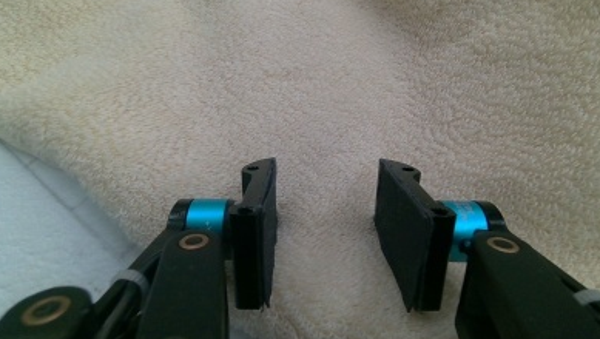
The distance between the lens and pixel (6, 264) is 9 centimetres.
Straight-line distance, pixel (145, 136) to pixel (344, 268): 8 centimetres.
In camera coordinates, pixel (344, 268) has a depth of 11 centimetres.
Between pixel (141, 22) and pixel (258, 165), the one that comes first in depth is pixel (258, 165).
